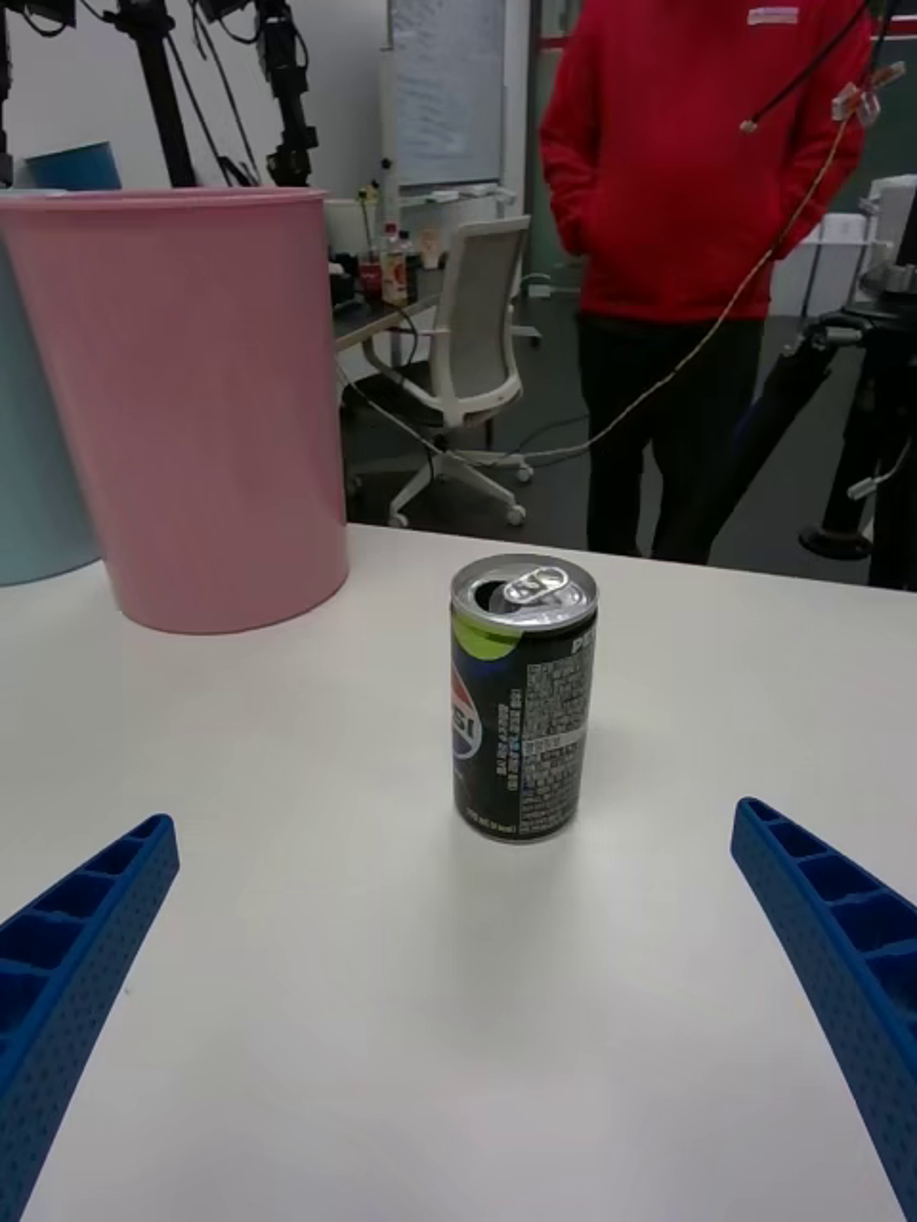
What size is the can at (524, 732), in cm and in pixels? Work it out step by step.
True span ≈ 11.3 cm
Opposite edges: (524, 556), (524, 842)
Span in the image = 842 - 556 = 286 px
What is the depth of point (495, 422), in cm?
357.4
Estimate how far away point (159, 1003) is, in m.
0.24
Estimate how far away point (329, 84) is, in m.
3.00
